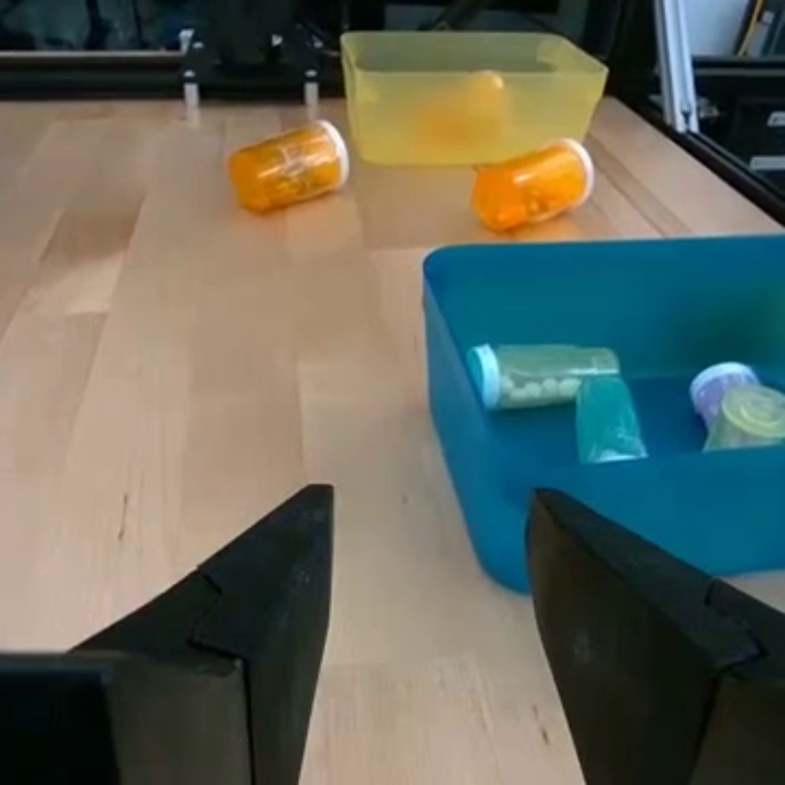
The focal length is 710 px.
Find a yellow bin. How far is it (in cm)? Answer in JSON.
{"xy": [461, 97], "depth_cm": 49.7}
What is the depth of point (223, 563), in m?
0.08
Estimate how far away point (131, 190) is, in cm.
47.8
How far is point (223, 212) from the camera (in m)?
0.46
